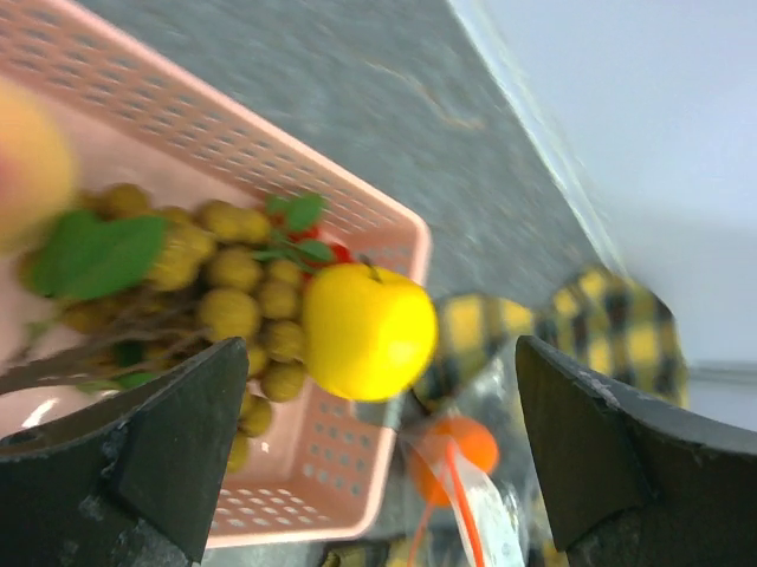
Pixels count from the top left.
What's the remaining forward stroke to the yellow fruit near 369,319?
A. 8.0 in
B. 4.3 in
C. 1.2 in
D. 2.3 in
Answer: D
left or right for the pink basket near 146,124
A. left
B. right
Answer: A
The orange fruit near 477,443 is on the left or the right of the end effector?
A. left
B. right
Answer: B
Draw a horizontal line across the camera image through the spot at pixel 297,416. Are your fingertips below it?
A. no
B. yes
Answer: A
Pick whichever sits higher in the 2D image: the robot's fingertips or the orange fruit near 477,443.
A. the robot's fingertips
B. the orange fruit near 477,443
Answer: A
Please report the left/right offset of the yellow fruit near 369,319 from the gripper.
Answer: Left 0.2 in
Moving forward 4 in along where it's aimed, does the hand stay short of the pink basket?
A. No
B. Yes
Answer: B
